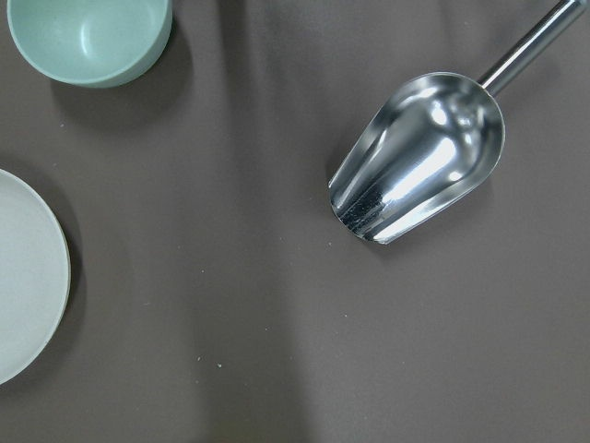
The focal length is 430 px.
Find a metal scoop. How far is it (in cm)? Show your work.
Pixel: (419, 156)
Edges: (428, 73), (501, 152)
Apparent size = √((501 - 428)² + (152 - 73)²) = 108 px
True size ≈ 8.2 cm
Depth = focal length × true size / apparent size = 430 × 8.2 / 108 = 32.6 cm
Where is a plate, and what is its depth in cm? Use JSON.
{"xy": [28, 277], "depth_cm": 38.5}
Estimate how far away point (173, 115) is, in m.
0.386
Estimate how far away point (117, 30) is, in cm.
39.0
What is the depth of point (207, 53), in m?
0.387
